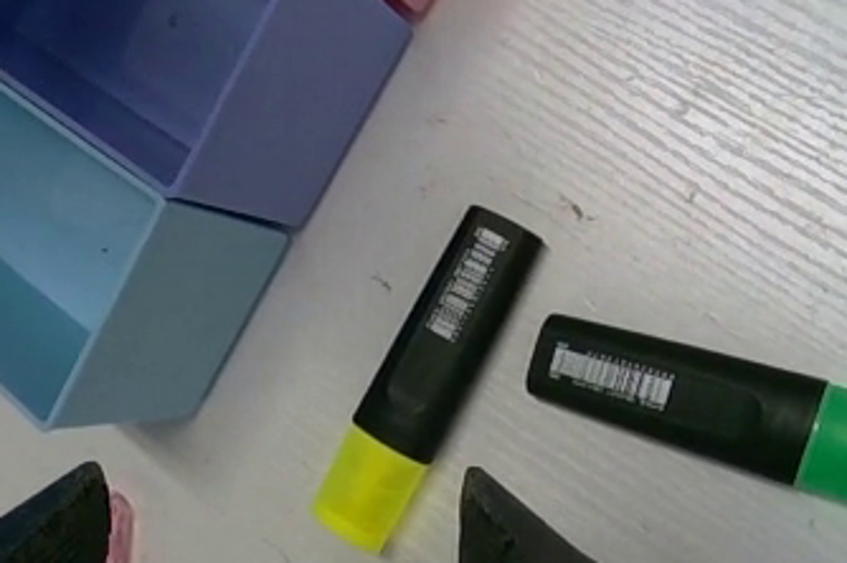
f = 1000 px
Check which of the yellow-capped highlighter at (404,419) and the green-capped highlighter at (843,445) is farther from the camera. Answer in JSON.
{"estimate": "yellow-capped highlighter"}
